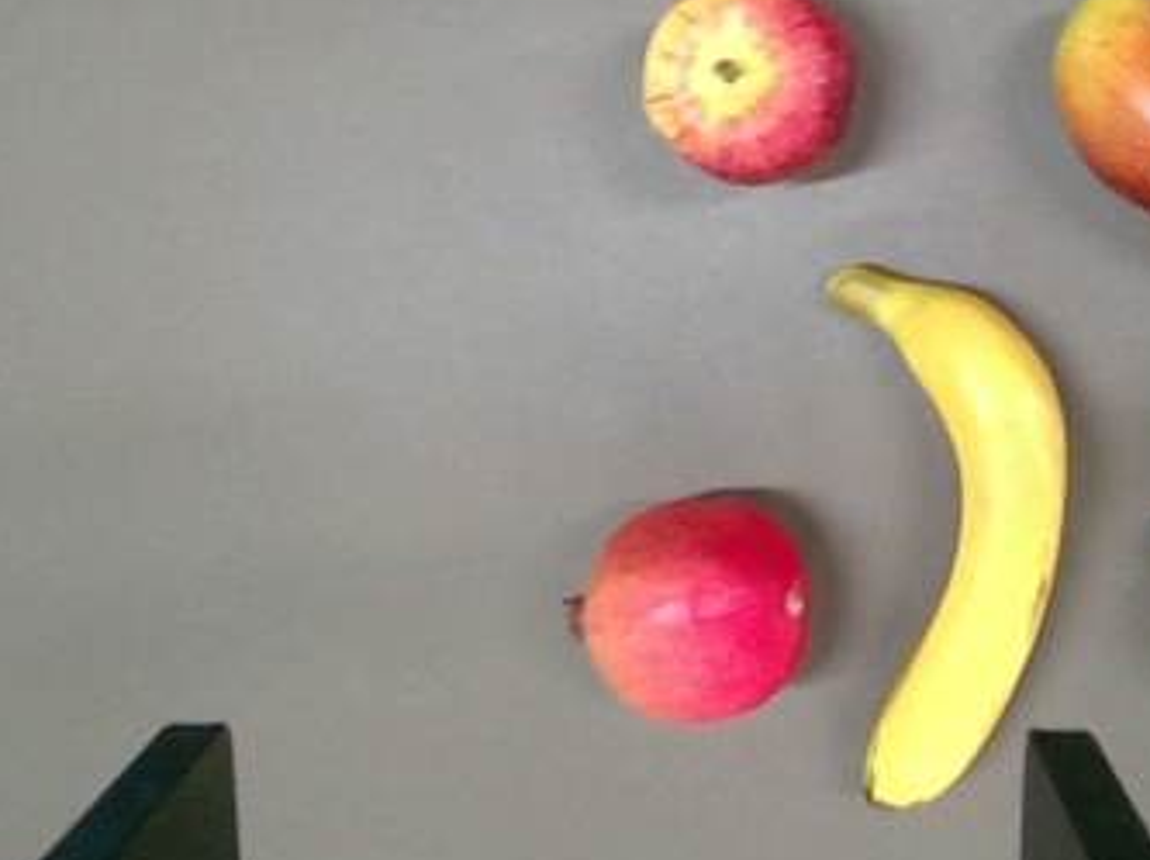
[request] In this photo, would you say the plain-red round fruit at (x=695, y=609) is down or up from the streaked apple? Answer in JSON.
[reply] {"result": "down"}
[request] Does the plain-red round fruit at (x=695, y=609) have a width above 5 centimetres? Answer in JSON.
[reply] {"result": true}
